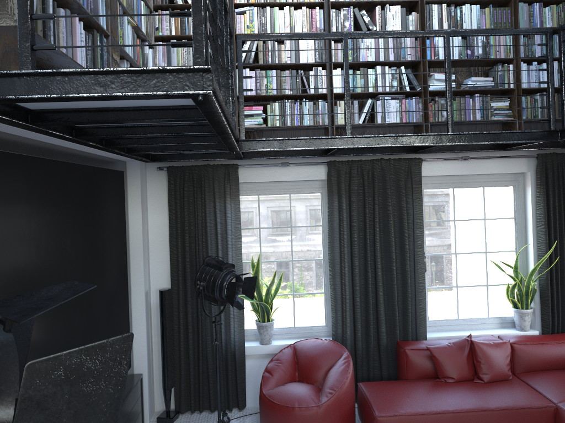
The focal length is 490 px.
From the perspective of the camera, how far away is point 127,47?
3106 millimetres

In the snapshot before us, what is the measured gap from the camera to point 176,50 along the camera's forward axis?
14.8ft

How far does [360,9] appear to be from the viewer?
4766mm

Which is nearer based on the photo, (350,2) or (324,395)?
(324,395)

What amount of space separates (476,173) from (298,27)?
2288 mm

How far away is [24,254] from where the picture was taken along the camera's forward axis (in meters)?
2.49

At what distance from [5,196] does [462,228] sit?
4.20 m

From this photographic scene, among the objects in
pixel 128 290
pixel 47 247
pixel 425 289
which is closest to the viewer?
pixel 47 247

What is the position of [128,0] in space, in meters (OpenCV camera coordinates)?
(-1.01, -1.25, 3.20)

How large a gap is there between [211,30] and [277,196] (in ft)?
9.65

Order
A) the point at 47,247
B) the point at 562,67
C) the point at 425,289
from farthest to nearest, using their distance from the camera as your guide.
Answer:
the point at 425,289 > the point at 562,67 > the point at 47,247

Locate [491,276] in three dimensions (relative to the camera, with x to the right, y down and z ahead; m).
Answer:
(2.16, 0.88, 5.07)

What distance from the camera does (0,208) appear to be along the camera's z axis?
2283 millimetres

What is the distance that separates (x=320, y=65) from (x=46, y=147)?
2667mm

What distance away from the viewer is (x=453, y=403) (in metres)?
3.88

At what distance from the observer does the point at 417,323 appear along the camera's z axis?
475cm

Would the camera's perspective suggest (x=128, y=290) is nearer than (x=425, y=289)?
Yes

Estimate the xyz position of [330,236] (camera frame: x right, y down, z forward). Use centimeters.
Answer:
(47, 43, 478)

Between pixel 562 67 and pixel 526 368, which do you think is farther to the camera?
pixel 526 368

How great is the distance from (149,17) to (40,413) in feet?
12.2

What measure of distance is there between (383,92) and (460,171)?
45.6 inches

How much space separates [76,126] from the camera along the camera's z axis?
9.00 ft

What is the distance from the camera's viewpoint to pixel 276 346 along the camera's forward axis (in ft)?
15.6
